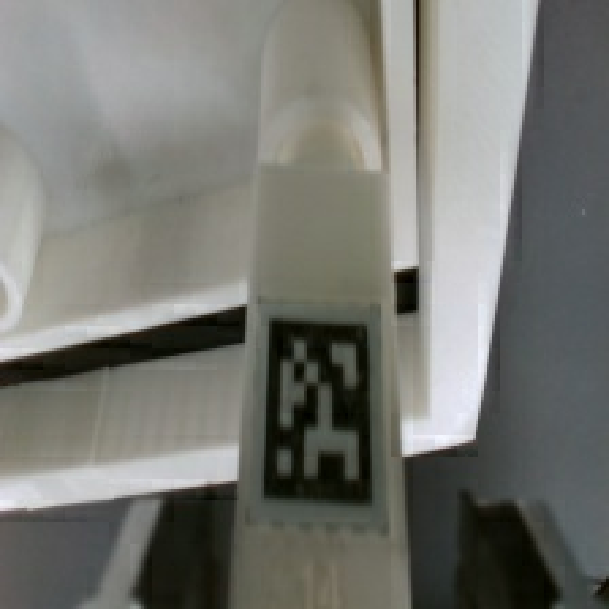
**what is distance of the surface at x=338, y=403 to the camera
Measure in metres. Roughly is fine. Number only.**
0.08

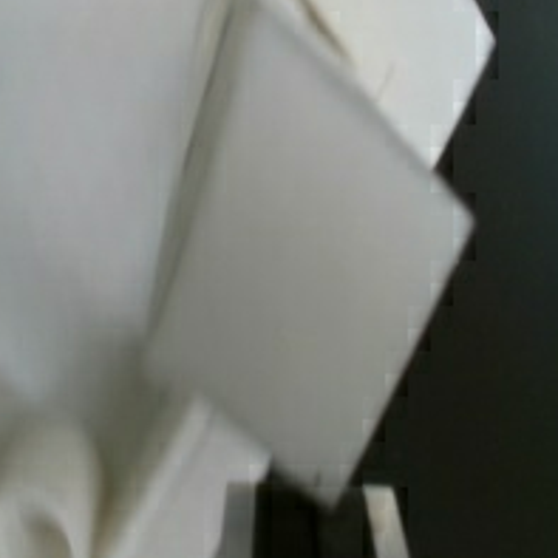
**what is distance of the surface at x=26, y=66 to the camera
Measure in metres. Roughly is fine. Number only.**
0.13

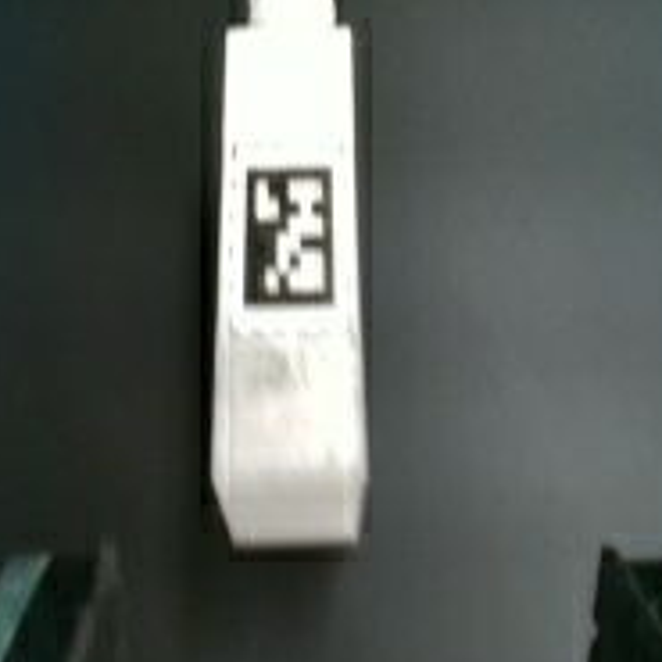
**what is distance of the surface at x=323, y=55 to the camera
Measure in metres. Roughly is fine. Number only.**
0.14

